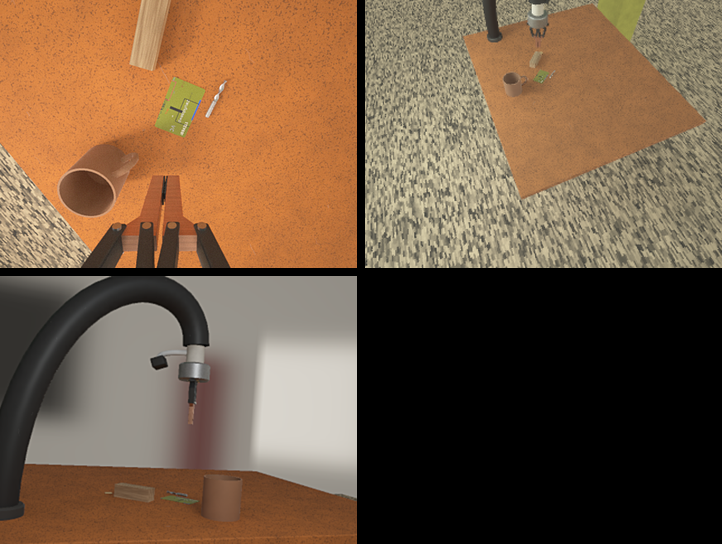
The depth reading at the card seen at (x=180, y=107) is 33 cm.
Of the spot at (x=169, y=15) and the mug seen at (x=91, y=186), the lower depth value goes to the spot at (x=169, y=15).
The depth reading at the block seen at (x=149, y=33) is 27 cm.
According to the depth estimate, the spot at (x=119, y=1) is 28 cm from the camera.
